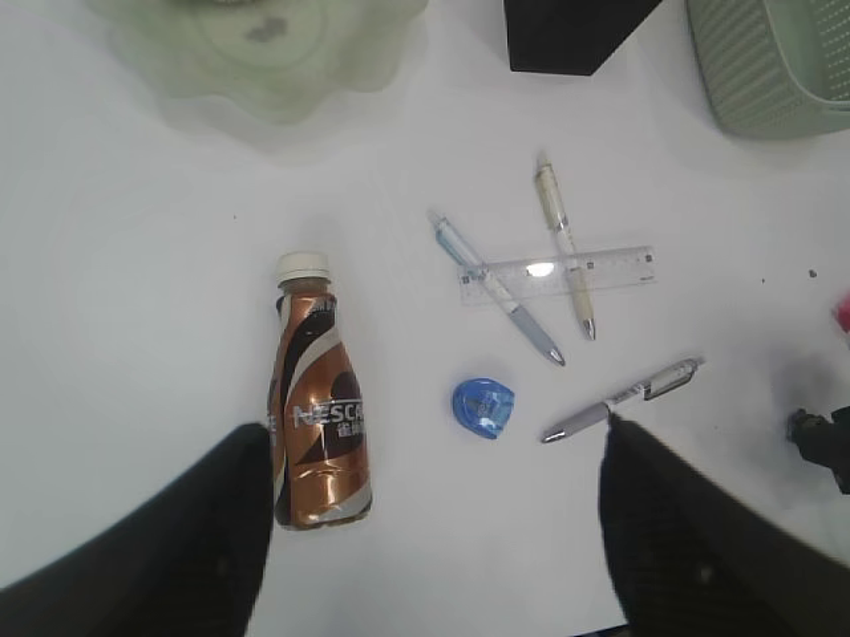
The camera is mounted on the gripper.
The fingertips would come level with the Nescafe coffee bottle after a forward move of 9 inches.
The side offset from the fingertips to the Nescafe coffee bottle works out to 3 inches left.
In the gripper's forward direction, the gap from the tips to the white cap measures 11 inches.
